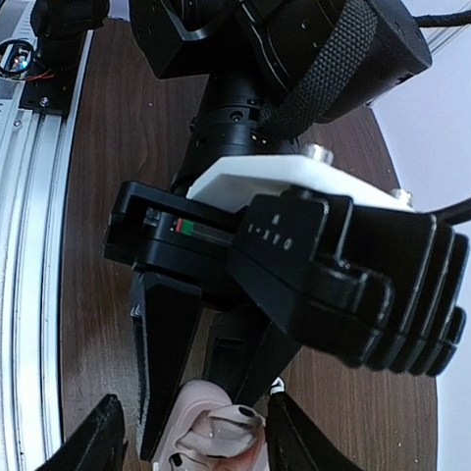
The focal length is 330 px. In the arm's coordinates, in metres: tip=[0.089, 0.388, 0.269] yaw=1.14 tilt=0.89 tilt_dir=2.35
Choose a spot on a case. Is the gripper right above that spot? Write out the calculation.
Case: pixel (200, 417)
Going straight down, the gripper lands at: (181, 407)
Error right in the picture ≈ 0.007 m
Error up in the picture ≈ -0.003 m
Picture right, in the arm's axes = (cos(yaw), sin(yaw)) = (cos(1.14), sin(1.14)) = (0.418, 0.909)
Picture up, in the arm's axes = (-sin(yaw), cos(yaw)) = (-0.909, 0.418)
Move = error right * picture right + error up * picture up = 0.007 * (0.418, 0.909) + (-0.003) * (-0.909, 0.418) = (0.006, 0.005) m
Goal = tip + move = (0.089, 0.388) + (0.006, 0.005) = (0.095, 0.393) m
Distance to move = sqrt(0.006^2 + 0.005^2) = 0.008 m
Lined up (within 0.02 m)? 0.008 < 0.02, so yes
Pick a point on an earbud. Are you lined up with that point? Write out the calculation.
Earbud: pixel (234, 428)
Going straight down, the gripper lands at: (181, 407)
Error right in the picture ≈ 0.015 m
Error up in the picture ≈ -0.007 m
Picture right, in the arm's axes = (cos(yaw), sin(yaw)) = (cos(1.14), sin(1.14)) = (0.418, 0.909)
Picture up, in the arm's axes = (-sin(yaw), cos(yaw)) = (-0.909, 0.418)
Move = error right * picture right + error up * picture up = 0.015 * (0.418, 0.909) + (-0.007) * (-0.909, 0.418) = (0.013, 0.011) m
Goal = tip + move = (0.089, 0.388) + (0.013, 0.011) = (0.102, 0.399) m
Distance to move = sqrt(0.013^2 + 0.011^2) = 0.017 m
Lined up (within 0.02 m)? 0.017 < 0.02, so yes
